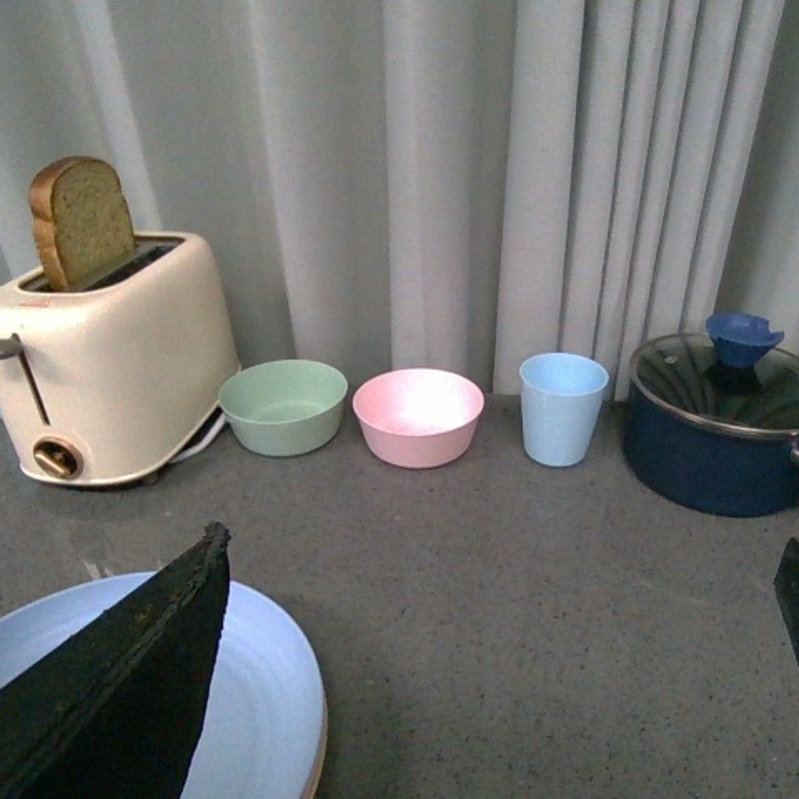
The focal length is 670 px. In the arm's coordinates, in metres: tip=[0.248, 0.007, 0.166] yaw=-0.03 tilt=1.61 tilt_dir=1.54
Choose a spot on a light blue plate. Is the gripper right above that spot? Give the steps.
Light blue plate: at (270, 693)
Going straight down, the gripper lands: below the image
Error right in the image ~ -0.110 m
Error up in the image ~ 0.171 m
Image right, in the arm's axes = (cos(yaw), sin(yaw)) = (cos(-0.03), sin(-0.03)) = (1.000, -0.030)
Image up, in the arm's axes = (-sin(yaw), cos(yaw)) = (0.030, 1.000)
Move = error right * image right + error up * image up = -0.110 * (1.000, -0.030) + 0.171 * (0.030, 1.000) = (-0.105, 0.174) m
Goal = tip + move = (0.248, 0.007) + (-0.105, 0.174) = (0.143, 0.181) m
Distance to move = sqrt((-0.105)**2 + 0.174**2) = 0.203 m
Lined up (within 0.02 m)? 0.203 >= 0.02, so no
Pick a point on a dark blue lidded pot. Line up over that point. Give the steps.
Dark blue lidded pot: at (729, 426)
Going straight down, the gripper lands: below the image
Error right in the image ~ 0.197 m
Error up in the image ~ 0.343 m
Image right, in the arm's axes = (cos(yaw), sin(yaw)) = (cos(-0.03), sin(-0.03)) = (1.000, -0.030)
Image up, in the arm's axes = (-sin(yaw), cos(yaw)) = (0.030, 1.000)
Move = error right * image right + error up * image up = 0.197 * (1.000, -0.030) + 0.343 * (0.030, 1.000) = (0.207, 0.337) m
Goal = tip + move = (0.248, 0.007) + (0.207, 0.337) = (0.455, 0.344) m
Distance to move = sqrt(0.207**2 + 0.337**2) = 0.395 m
Lined up to begin with (within 0.02 m)? 0.395 >= 0.02, so no
